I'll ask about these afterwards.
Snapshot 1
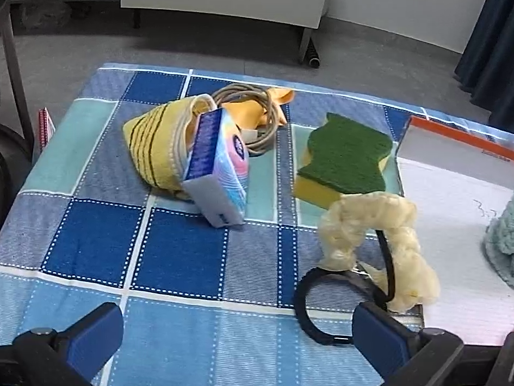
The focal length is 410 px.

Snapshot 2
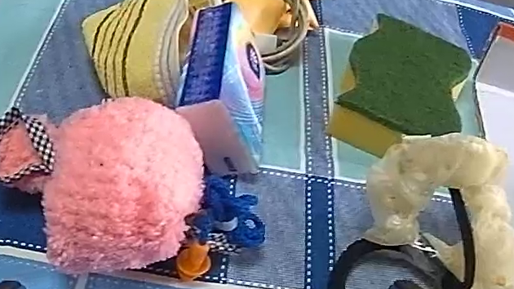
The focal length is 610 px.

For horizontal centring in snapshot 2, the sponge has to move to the left.
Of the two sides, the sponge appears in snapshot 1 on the right.
